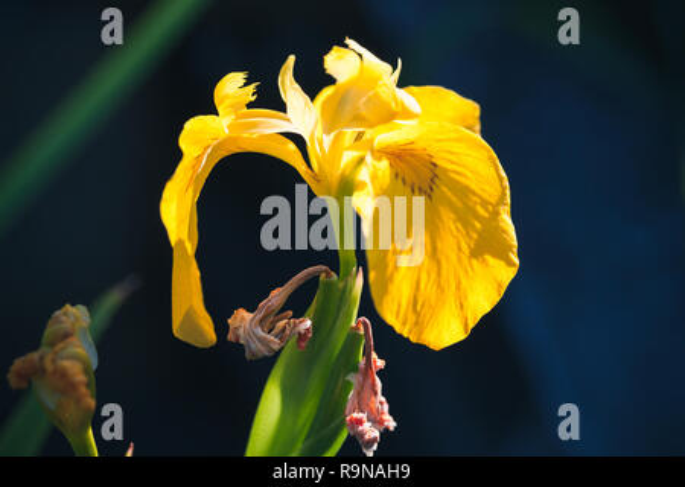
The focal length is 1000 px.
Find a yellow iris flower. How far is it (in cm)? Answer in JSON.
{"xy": [373, 168], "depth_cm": 22.7}
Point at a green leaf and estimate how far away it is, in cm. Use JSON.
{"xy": [311, 379], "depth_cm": 23.1}
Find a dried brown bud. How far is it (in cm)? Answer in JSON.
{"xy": [367, 397], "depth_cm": 22.5}
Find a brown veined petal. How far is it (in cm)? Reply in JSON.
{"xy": [449, 232], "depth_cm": 24.1}
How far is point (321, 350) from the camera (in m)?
0.232
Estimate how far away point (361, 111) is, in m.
0.225
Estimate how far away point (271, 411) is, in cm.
23.1
